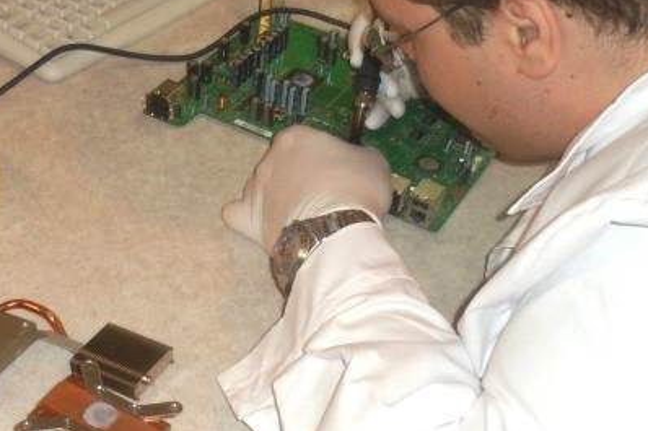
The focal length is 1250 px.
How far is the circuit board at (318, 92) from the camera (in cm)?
103.3
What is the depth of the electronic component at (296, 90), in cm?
103.3
